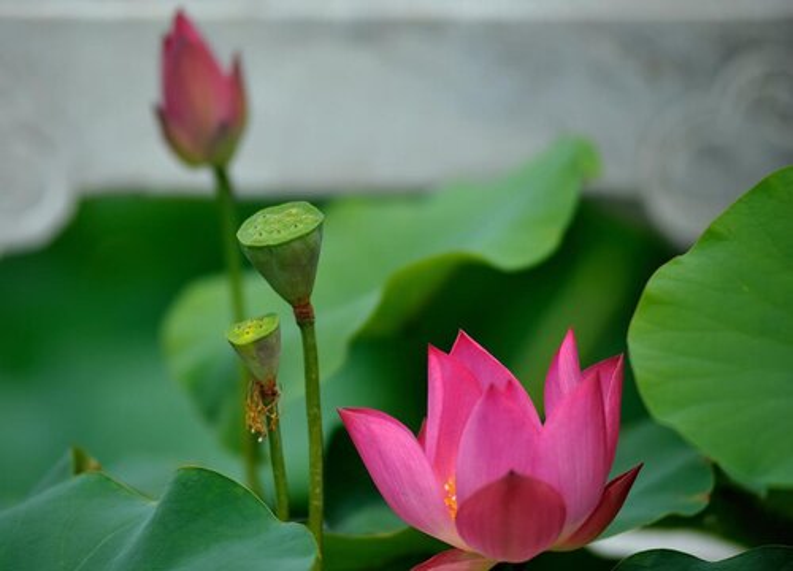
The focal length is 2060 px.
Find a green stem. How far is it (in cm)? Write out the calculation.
Location: (237, 306)
Endpoints: (221, 167), (256, 494)
Size in the image = √((256 − 221)² + (494 − 167)²) = 329 px
Actual size ≈ 27.3 cm
Distance from the camera = focal length × actual size ÷ size in the image = 2060 × 27.3 ÷ 329 = 170.9 cm
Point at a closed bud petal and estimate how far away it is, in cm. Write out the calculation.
Location: (199, 99)
Endpoints: (180, 11), (214, 165)
Size in the image = √((214 − 180)² + (165 − 11)²) = 158 px
Actual size ≈ 13.1 cm
Distance from the camera = focal length × actual size ÷ size in the image = 2060 × 13.1 ÷ 158 = 170.8 cm
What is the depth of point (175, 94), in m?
1.707
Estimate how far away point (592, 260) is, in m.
2.216
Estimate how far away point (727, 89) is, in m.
2.226
